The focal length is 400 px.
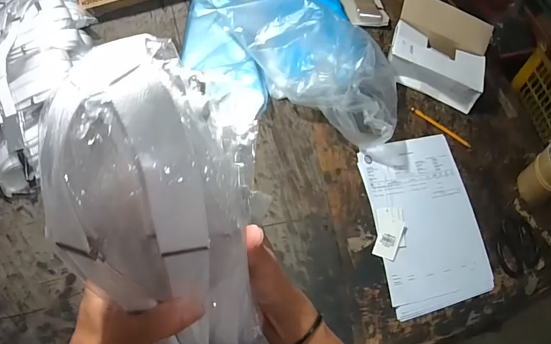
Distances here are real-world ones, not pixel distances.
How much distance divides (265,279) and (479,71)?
2.369 feet

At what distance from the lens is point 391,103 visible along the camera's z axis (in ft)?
2.476

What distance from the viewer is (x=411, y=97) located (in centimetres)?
84.8

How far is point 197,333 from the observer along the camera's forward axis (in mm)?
279

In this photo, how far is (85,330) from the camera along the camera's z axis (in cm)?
25.1

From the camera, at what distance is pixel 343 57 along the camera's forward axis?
0.699 meters

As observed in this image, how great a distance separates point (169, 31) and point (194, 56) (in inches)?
5.38

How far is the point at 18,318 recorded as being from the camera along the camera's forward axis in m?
0.580

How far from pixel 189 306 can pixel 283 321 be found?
0.383ft

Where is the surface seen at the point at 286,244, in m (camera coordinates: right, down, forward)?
(0.021, 0.124, 0.683)

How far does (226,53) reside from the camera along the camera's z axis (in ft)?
2.621

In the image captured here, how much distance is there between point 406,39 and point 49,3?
2.433 feet

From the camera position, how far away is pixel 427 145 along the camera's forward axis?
2.581 feet

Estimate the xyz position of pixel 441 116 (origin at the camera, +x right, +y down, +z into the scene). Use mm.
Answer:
(378, -123, 825)

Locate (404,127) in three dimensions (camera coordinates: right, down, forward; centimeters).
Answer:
(27.9, -9.4, 81.0)

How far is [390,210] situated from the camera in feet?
2.341
